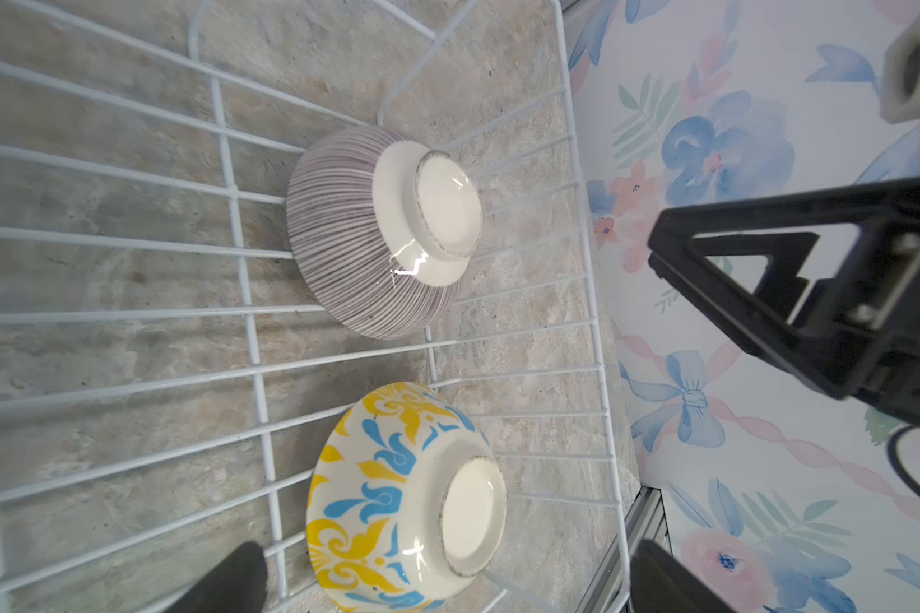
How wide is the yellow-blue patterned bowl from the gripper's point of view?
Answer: I'd put it at 9.8 cm.
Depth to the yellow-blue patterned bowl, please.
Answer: It's 16.9 cm away.
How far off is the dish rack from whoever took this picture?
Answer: 15.0 cm, roughly.
